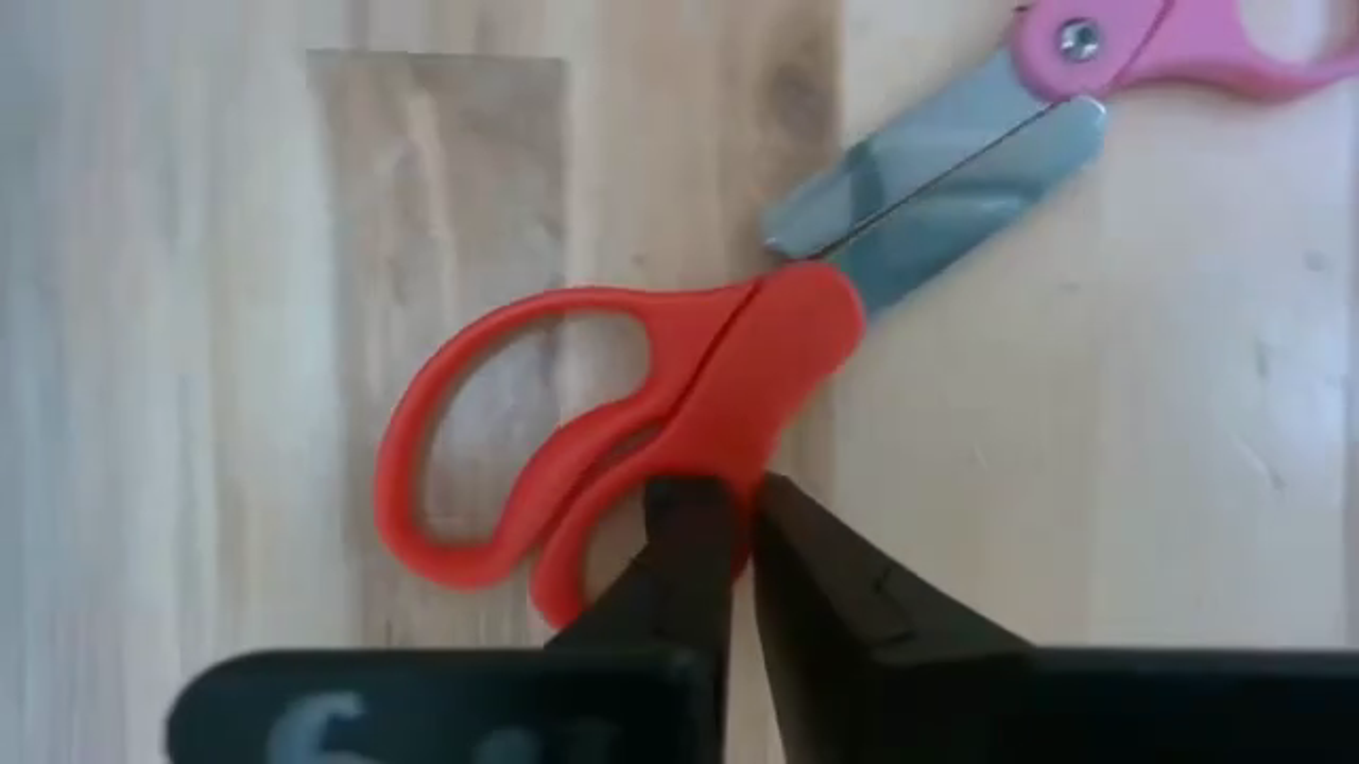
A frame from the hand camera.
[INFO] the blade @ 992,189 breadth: 11mm.
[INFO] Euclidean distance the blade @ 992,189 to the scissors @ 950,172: 7mm.
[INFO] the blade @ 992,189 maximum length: 43mm.
